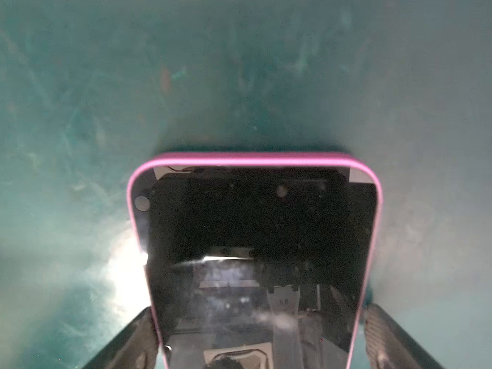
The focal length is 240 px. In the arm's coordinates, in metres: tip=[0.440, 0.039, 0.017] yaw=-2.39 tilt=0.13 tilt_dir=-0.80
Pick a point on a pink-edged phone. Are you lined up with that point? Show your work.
Pink-edged phone: at (255, 228)
Spot straight below the gripper: (252, 325)
Offset right in the image ≈ 0.001 m
Offset up in the image ≈ 0.042 m
Image right, in the arm's axes = (cos(yaw), sin(yaw)) = (cos(-2.39), sin(-2.39)) = (-0.731, -0.683)
Image up, in the arm's axes = (-sin(yaw), cos(yaw)) = (0.683, -0.731)
Move = offset right × image right + offset up × image up = 0.001 × (-0.731, -0.683) + 0.042 × (0.683, -0.731) = (0.028, -0.031) m
Target = tip + move = (0.440, 0.039) + (0.028, -0.031) = (0.468, 0.008) m
Length of the move = √(0.028² + (-0.031)²) = 0.042 m
Lined up (within 0.02 m)? 0.042 ≥ 0.02, so no
